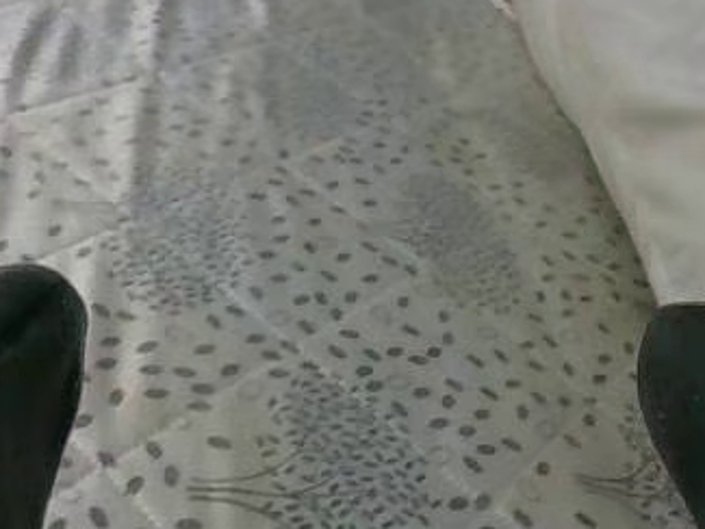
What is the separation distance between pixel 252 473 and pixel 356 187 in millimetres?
192

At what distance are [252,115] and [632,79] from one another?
8.02 inches

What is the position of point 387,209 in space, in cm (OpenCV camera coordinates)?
(1.8, -2.8, 45.3)

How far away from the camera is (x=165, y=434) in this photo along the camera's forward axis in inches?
12.29

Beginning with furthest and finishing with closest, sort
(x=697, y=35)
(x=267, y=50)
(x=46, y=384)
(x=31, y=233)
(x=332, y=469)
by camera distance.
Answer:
1. (x=267, y=50)
2. (x=697, y=35)
3. (x=31, y=233)
4. (x=332, y=469)
5. (x=46, y=384)

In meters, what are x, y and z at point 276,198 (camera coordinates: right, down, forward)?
(-0.037, -0.032, 0.434)

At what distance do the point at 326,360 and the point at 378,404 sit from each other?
2.8cm

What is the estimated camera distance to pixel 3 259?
356 mm

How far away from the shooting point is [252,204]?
42.5 centimetres

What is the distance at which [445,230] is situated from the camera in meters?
0.453

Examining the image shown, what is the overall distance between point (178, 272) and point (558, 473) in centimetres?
17.6

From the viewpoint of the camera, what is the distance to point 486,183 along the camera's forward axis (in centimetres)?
50.3

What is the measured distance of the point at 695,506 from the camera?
0.303ft

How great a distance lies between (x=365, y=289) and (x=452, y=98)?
213 millimetres

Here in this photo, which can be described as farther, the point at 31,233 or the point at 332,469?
the point at 31,233

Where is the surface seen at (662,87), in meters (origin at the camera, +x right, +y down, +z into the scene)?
(0.153, -0.087, 0.444)

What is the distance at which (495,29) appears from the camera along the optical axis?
2.192 ft

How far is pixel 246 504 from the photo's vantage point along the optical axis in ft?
0.983

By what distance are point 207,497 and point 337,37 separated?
37.0cm

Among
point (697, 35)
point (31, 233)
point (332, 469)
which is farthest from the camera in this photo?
point (697, 35)

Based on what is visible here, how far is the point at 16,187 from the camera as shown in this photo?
0.391 m

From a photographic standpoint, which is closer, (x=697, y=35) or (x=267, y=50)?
(x=697, y=35)

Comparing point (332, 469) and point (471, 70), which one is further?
point (471, 70)
